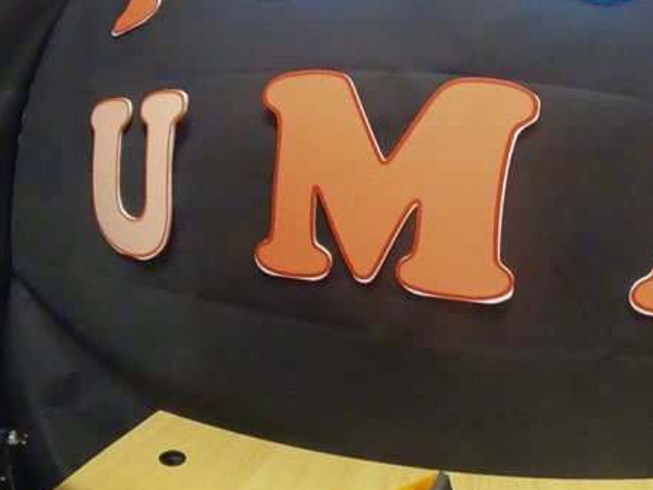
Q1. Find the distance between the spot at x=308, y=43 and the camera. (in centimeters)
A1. 59.5cm

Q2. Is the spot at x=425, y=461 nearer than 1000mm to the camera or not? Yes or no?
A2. Yes

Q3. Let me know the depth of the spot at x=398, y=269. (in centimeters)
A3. 60.1cm

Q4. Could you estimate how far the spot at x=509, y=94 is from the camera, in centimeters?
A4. 50.3cm

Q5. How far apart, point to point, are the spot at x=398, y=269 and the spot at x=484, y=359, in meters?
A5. 0.186m

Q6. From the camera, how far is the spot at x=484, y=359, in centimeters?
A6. 60.3cm

